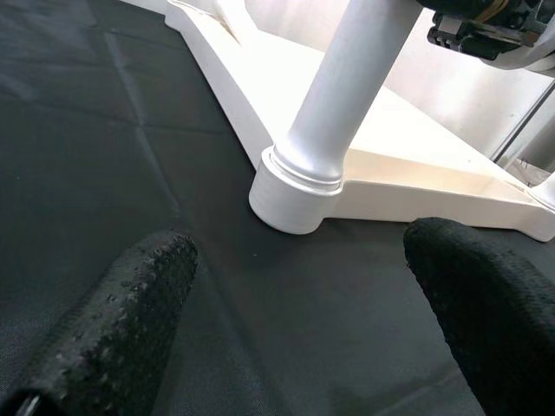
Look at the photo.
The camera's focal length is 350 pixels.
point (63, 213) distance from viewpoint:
18 cm
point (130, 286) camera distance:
7 cm
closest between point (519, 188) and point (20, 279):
point (20, 279)
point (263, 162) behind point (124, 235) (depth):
5 cm
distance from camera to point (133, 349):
6 cm
